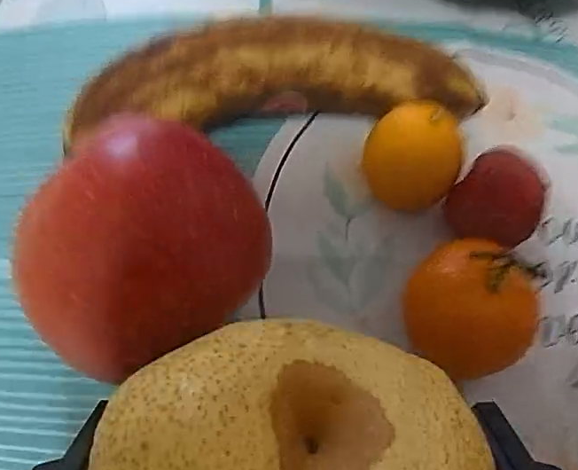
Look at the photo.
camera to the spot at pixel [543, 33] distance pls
Approx. 22.9 cm.

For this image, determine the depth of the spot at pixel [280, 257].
Approx. 17.1 cm.

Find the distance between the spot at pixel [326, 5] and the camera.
Approx. 22.2 cm.

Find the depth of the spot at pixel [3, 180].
Approx. 17.7 cm.

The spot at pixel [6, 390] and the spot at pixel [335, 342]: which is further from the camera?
The spot at pixel [6, 390].

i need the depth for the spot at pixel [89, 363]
Approx. 11.3 cm.

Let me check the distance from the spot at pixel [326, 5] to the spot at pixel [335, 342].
Approx. 17.6 cm.

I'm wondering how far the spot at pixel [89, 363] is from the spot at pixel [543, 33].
Approx. 23.8 cm.

